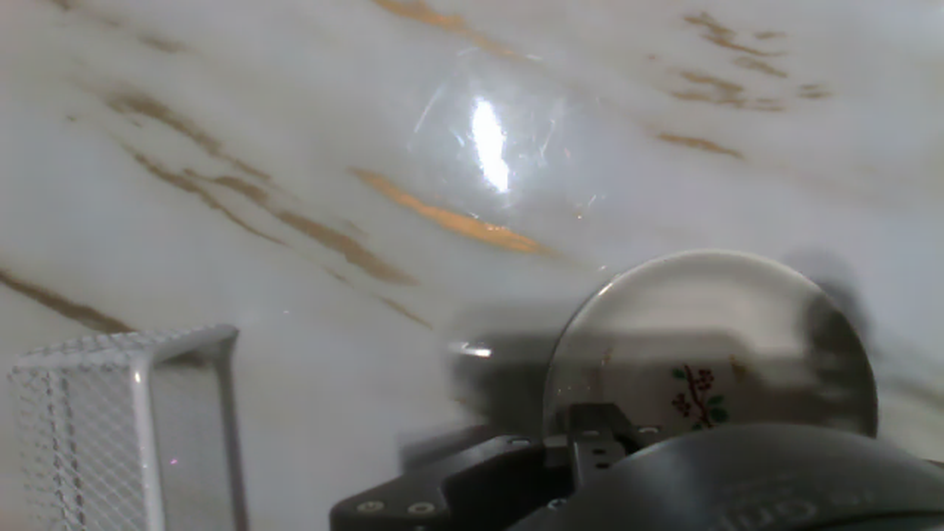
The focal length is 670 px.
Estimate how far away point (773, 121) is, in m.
0.224
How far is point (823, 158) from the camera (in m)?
0.224
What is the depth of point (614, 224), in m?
0.226
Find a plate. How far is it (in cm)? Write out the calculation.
Location: (710, 341)
Opposite edges: (555, 352), (859, 340)
Span in the image = sqrt((859 - 555)**2 + (352 - 340)**2) = 304 px
Physical span ~ 9.7 cm
Depth = focal length * physical span / span in the image = 670 * 9.7 / 304 = 21.4 cm
